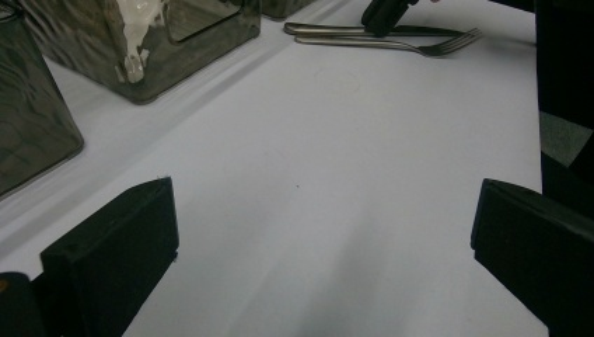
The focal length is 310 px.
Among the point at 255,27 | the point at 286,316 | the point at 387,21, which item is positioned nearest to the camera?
the point at 286,316

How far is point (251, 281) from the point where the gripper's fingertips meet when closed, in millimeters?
63

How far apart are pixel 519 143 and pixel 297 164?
0.596 feet

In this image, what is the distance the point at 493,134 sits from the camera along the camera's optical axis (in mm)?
243

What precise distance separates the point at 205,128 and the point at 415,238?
148 mm

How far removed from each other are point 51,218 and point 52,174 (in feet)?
0.10

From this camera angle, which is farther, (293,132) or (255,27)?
(255,27)

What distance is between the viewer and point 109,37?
0.18m

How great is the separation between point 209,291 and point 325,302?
54 mm

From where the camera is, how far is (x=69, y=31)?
19.4cm

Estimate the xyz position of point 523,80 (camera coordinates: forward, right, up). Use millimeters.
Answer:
(308, 231, 90)

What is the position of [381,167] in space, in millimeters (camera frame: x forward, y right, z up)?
(203, 56, 1)

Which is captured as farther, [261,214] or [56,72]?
[56,72]

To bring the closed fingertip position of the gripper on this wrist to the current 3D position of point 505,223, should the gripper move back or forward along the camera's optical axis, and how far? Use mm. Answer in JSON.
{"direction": "back", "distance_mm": 42}

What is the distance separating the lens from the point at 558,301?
6.1 cm

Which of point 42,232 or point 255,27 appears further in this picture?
point 255,27

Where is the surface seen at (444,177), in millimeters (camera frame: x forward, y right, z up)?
(204, 99, -6)

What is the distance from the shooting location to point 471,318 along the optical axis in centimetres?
14.5

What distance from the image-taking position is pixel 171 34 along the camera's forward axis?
7.94 inches

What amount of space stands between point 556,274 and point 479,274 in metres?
0.12

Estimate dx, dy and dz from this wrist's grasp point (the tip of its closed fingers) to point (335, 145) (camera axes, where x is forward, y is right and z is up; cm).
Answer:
(9.7, 1.7, 2.4)

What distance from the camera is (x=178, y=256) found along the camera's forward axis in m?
0.15

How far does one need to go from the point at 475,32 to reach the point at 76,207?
44.0 cm

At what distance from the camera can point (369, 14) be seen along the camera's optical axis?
1.031ft

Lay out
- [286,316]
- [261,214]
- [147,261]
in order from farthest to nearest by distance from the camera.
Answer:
[261,214], [286,316], [147,261]

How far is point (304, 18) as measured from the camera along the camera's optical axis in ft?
1.11

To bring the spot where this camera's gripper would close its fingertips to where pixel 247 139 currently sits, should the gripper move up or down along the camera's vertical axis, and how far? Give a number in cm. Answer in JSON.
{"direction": "up", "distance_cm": 2.7}
